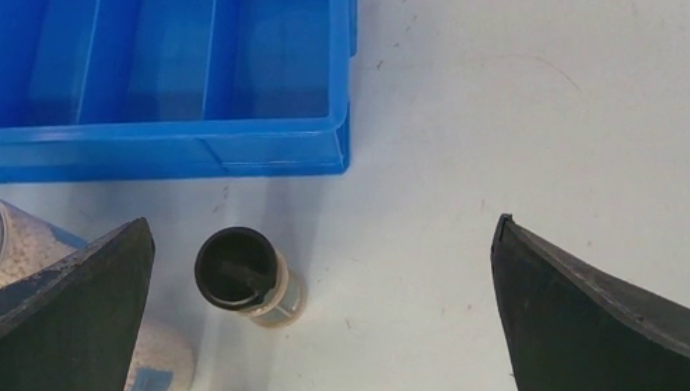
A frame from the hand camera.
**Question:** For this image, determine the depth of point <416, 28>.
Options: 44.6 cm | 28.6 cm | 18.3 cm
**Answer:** 44.6 cm

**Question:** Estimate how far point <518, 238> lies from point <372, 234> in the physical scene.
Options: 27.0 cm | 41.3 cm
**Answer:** 27.0 cm

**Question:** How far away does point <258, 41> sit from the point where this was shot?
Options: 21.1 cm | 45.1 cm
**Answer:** 45.1 cm

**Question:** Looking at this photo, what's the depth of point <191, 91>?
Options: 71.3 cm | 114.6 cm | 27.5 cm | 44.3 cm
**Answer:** 44.3 cm

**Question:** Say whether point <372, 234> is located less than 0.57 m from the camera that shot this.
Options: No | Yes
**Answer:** Yes

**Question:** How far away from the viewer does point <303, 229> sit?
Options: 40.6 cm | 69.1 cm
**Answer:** 40.6 cm

